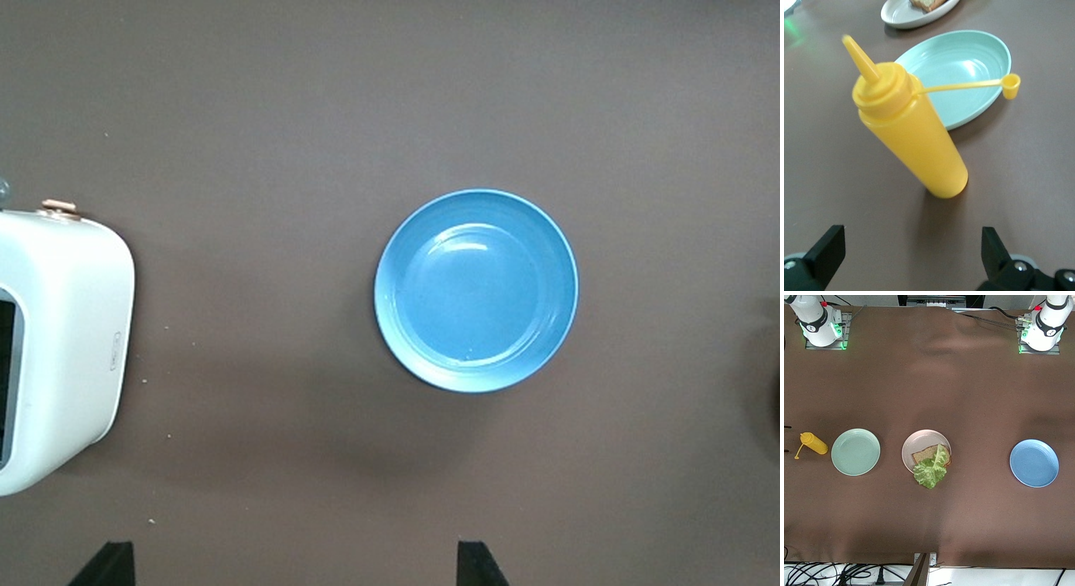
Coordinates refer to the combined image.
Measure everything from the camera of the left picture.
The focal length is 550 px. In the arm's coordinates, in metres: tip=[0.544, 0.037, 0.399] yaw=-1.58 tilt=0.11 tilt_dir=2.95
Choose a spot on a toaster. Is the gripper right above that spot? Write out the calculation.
Toaster: at (12, 346)
Spot straight below the gripper: (329, 329)
Offset right in the picture ≈ -0.233 m
Offset up in the picture ≈ 0.017 m (measured parallel to the ground, though from here the point appears below the landing spot)
Picture right, in the arm's axes = (cos(yaw), sin(yaw)) = (cos(-1.58), sin(-1.58)) = (-0.009, -1.000)
Picture up, in the arm's axes = (-sin(yaw), cos(yaw)) = (1.000, -0.009)
Move = offset right × picture right + offset up × picture up = -0.233 × (-0.009, -1.000) + 0.017 × (1.000, -0.009) = (0.019, 0.233) m
Target = tip + move = (0.544, 0.037) + (0.019, 0.233) = (0.563, 0.270) m
Distance to move = √(0.019² + 0.233²) = 0.234 m
Lined up (within 0.02 m)? 0.234 ≥ 0.02, so no
